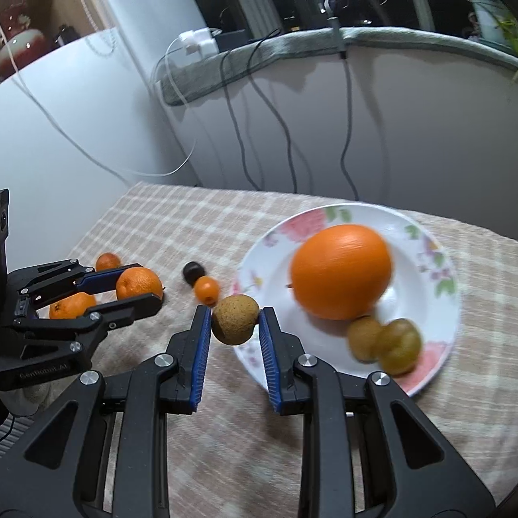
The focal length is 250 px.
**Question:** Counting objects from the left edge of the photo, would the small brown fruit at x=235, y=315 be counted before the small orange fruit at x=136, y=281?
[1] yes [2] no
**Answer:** 2

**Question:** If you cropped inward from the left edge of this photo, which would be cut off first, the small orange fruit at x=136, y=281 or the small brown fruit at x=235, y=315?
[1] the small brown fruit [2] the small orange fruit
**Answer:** 2

